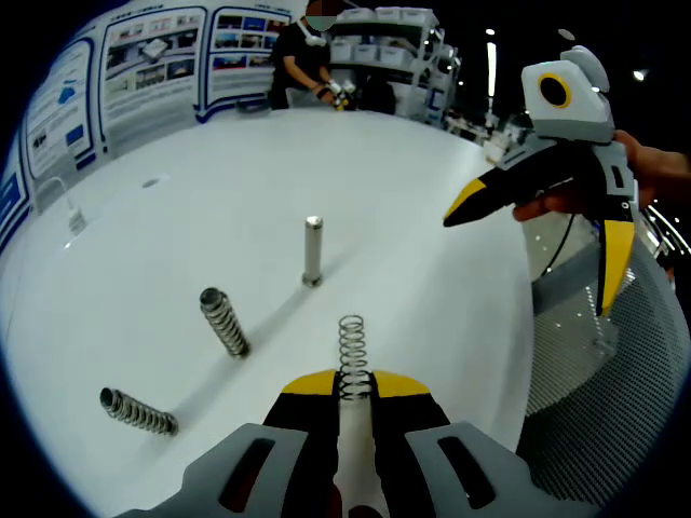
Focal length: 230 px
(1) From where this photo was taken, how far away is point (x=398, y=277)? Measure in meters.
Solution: Looks like 0.200 m.
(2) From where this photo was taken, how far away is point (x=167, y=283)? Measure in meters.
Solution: Looks like 0.155 m.
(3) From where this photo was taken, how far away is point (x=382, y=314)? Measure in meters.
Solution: Looks like 0.169 m.
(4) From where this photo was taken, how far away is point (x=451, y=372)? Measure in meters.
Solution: Looks like 0.138 m.
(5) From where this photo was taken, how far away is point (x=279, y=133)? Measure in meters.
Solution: Looks like 0.553 m.
